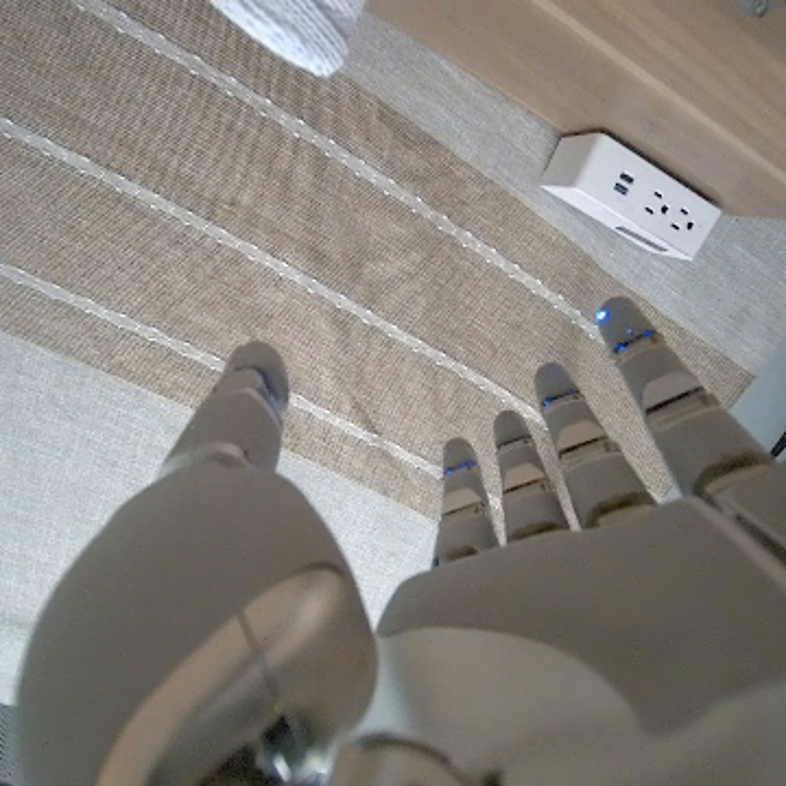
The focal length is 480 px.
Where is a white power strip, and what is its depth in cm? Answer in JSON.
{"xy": [629, 195], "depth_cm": 40.2}
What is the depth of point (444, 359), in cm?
48.9
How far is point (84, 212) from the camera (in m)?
0.411
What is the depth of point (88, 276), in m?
0.428
